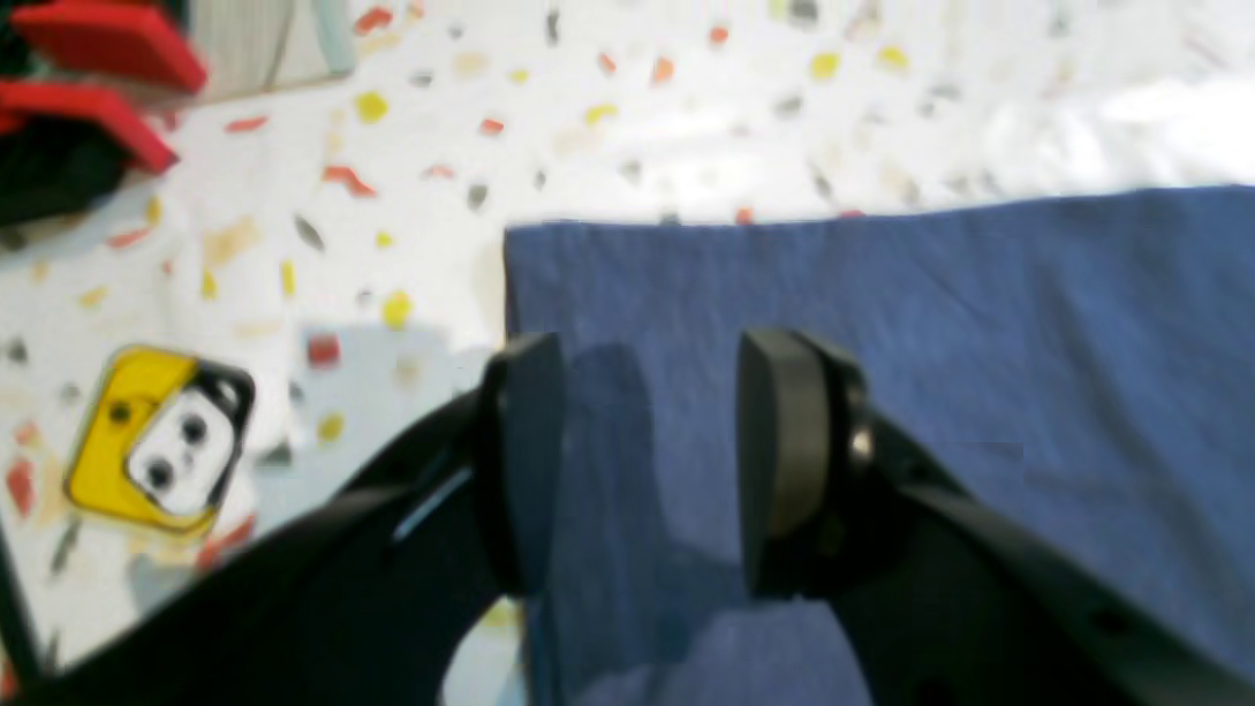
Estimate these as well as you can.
How far does the shirt located at <1011, 347> lie from the point of view of this shot? (in centimetres) 20.9
Jaw opening for the yellow sticker located at <159, 445>? (in centimetres) 4.7
